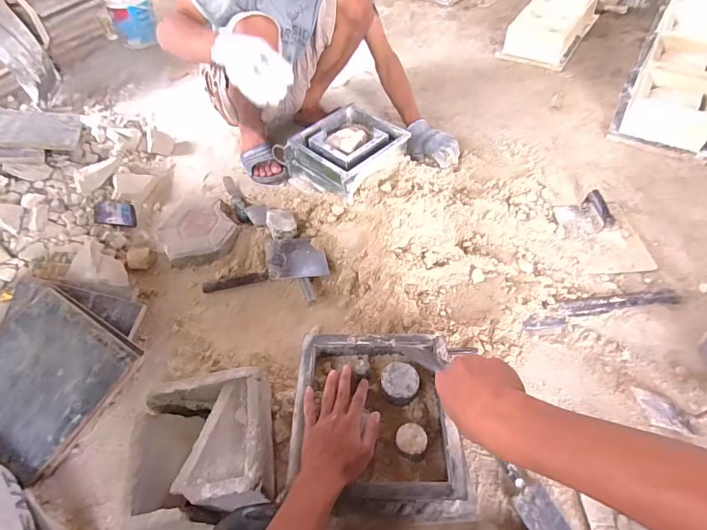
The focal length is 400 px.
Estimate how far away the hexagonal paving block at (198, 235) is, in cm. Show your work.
Edge pixels: (157, 231), (238, 231)
Actual span ≈ 20.1 cm
Apparent span = 238 - 157 = 81 px
Depth = focal length · actual span / apparent span = 400 · 20.1 / 81 = 99.3 cm
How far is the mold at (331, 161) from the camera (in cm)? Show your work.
Edge pixels: (291, 180), (389, 121)
Actual span ≈ 30.6 cm
Apparent span = √((389 - 291)² + (180 - 121)²) = 114 px
Depth = focal length · actual span / apparent span = 400 · 30.6 / 114 = 107.4 cm
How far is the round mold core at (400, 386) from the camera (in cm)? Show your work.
Edge pixels: (400, 361), (400, 405)
Actual span ≈ 7.1 cm
Apparent span = 405 - 361 = 44 px
Depth = focal length · actual span / apparent span = 400 · 7.1 / 44 = 64.5 cm
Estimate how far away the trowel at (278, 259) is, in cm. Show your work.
Edge pixels: (202, 286), (328, 268)
Actual span ≈ 29.1 cm
Apparent span = √((328 - 202)² + (286 - 268)²) = 127 px
Depth = focal length · actual span / apparent span = 400 · 29.1 / 127 = 91.7 cm
